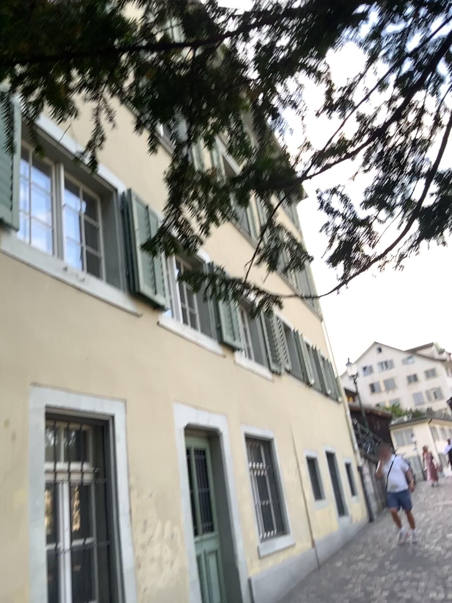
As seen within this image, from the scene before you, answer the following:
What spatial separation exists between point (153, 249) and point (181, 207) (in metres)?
0.14

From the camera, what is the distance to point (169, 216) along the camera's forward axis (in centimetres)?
120

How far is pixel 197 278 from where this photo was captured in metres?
1.72

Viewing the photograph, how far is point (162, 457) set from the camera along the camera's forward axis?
477cm

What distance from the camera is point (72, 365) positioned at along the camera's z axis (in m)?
3.95

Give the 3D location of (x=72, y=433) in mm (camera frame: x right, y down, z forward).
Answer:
(-1202, 1042, 3932)

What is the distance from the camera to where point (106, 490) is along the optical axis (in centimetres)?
406

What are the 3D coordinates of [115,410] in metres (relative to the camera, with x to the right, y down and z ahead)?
(-0.94, 0.93, 4.25)

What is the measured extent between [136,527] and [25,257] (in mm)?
2361

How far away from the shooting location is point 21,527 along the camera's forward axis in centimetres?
305

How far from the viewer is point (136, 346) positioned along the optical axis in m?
4.94

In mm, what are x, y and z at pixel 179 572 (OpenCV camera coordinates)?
(-430, 2443, 4516)

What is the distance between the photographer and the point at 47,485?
3633 mm

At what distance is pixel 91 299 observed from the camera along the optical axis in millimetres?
4406
